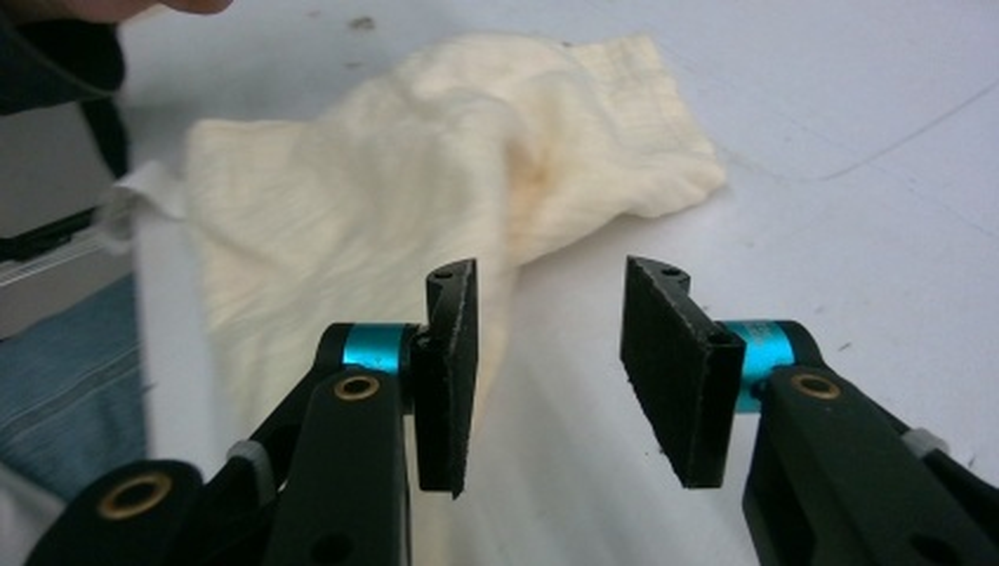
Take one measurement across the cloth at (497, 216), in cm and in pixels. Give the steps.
Actual span: about 23.2 cm
Opposite edges: (207, 313), (710, 145)
Apparent span = sqrt((710 - 207)^2 + (313 - 145)^2) = 530 px
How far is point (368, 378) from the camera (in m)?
0.068
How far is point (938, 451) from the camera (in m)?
0.062
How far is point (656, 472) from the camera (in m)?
0.152
